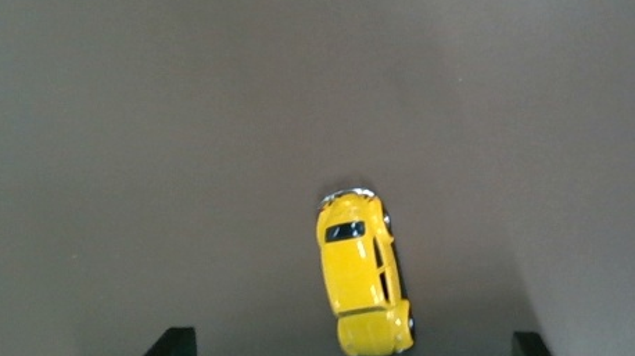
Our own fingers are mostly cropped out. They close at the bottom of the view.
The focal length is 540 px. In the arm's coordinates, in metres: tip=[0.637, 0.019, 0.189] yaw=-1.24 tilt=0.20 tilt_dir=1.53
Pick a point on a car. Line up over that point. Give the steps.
Car: at (363, 274)
Going straight down, the gripper lands at: (429, 227)
Offset right in the image ≈ -0.037 m
Offset up in the image ≈ -0.023 m
Image right, in the arm's axes = (cos(yaw), sin(yaw)) = (cos(-1.24), sin(-1.24)) = (0.325, -0.946)
Image up, in the arm's axes = (-sin(yaw), cos(yaw)) = (0.946, 0.325)
Move = offset right × image right + offset up × image up = -0.037 × (0.325, -0.946) + (-0.023) × (0.946, 0.325) = (-0.034, 0.028) m
Target = tip + move = (0.637, 0.019) + (-0.034, 0.028) = (0.603, 0.047) m
Length of the move = √((-0.034)² + 0.028²) = 0.044 m
Lined up before the move (within 0.02 m)? 0.044 ≥ 0.02, so no
